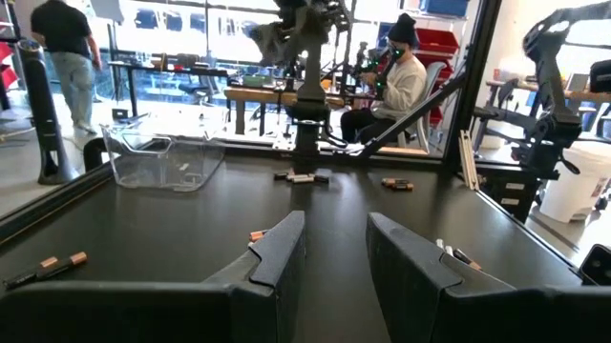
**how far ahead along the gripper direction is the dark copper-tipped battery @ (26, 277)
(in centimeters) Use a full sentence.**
To be level with the dark copper-tipped battery @ (26, 277), the gripper must still advance 16.9 cm.

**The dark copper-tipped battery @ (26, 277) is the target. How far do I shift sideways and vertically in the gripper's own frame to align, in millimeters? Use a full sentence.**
To center the dark copper-tipped battery @ (26, 277) on the tool axis, the gripper moves 309 mm left and 158 mm down.

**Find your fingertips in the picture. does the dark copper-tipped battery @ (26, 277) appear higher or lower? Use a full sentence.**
The dark copper-tipped battery @ (26, 277) is lower in the picture.

